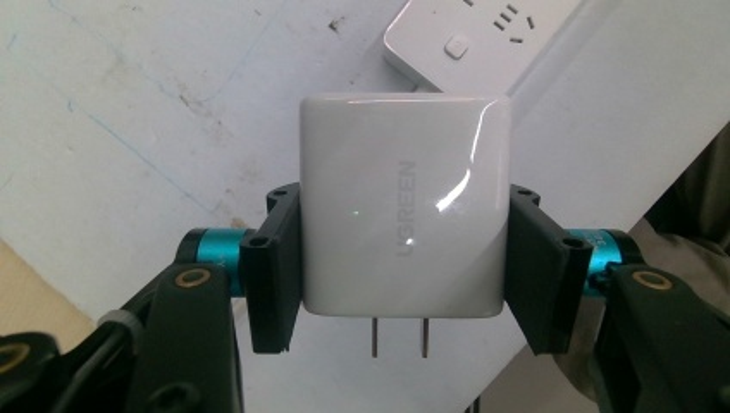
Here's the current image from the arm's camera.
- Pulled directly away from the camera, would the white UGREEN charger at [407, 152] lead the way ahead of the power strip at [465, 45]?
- no
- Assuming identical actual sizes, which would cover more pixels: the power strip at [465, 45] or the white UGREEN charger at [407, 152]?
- the white UGREEN charger
